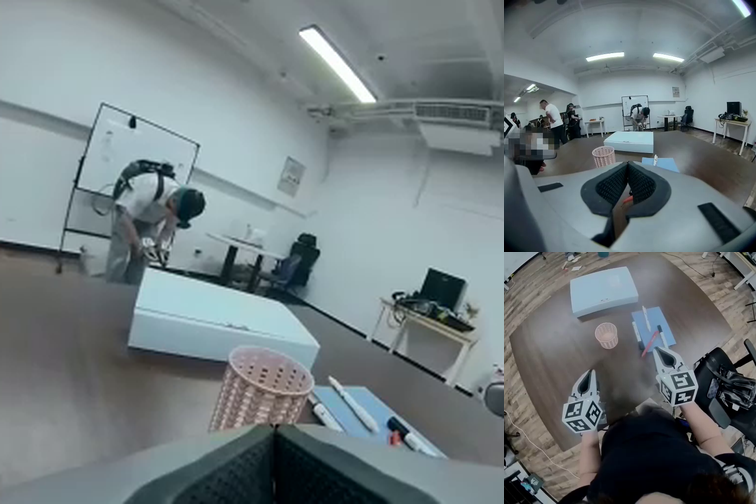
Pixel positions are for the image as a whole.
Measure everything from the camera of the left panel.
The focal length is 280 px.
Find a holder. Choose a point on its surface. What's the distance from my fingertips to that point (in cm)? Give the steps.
Where the fingertips would meet: pixel (291, 417), depth ≈ 11.0 cm
Holder: pixel (260, 389), depth ≈ 22.4 cm
Ahead = object depth − fingertip depth = 22.4 − 11.0 = 11.4 cm
Right of the fingertips ≈ -1.7 cm
Down from the fingertips ≈ 3.1 cm
Total distance = √(ahead² + right² + down²) = √(11.4² + (-1.7)² + 3.1²) = 11.9 cm
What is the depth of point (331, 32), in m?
2.47
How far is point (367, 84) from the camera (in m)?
2.57
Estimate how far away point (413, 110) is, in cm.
284.7
